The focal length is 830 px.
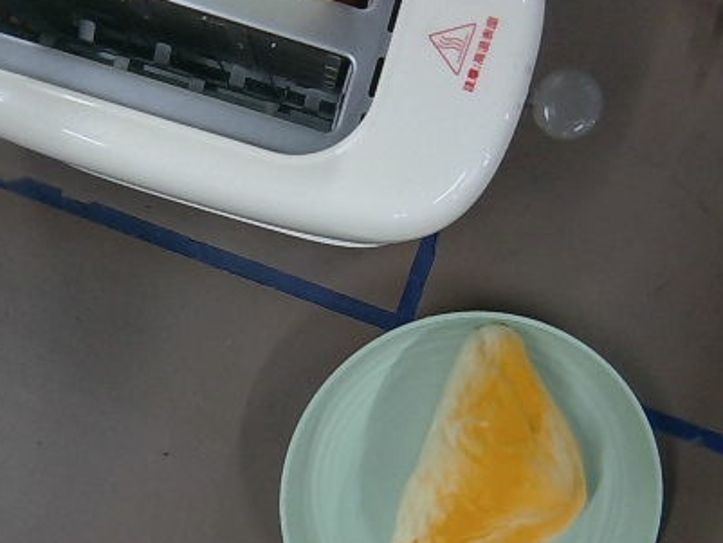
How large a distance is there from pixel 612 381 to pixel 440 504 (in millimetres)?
109

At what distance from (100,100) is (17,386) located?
0.716 feet

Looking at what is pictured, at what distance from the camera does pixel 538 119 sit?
44.1 centimetres

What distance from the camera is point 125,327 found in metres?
0.434

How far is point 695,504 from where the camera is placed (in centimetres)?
45.7

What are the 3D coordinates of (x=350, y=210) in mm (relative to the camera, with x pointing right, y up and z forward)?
(-4, 21, 285)

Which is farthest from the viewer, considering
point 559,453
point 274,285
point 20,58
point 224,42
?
point 274,285

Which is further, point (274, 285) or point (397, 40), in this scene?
point (274, 285)

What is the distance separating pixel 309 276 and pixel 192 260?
0.203 ft

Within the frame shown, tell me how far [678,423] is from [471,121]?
0.839ft

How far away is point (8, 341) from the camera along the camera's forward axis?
431 millimetres

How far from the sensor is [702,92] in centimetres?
44.7

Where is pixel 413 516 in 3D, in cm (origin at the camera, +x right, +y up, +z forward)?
(2.6, -12.4, 41.5)

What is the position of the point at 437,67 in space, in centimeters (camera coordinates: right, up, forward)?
(2.5, 6.7, 28.1)

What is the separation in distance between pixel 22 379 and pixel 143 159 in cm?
20.9

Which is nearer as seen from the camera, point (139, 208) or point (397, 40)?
point (397, 40)

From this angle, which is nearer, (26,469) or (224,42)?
(224,42)

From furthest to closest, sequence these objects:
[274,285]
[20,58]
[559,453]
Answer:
[274,285] > [559,453] > [20,58]

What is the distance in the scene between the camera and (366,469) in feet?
1.444

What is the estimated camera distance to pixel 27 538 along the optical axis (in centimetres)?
43.6

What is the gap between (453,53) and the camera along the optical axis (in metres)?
0.281

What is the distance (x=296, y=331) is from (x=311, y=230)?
15.3 centimetres

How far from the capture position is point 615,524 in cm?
44.6
